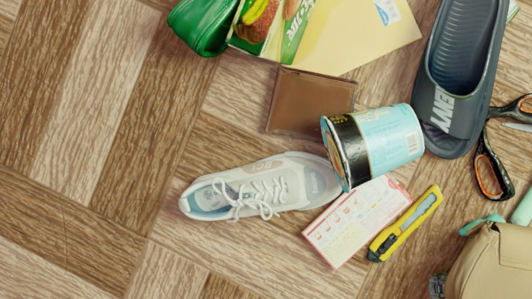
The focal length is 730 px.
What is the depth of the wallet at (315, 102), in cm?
105.1
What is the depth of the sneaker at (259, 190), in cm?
105.3
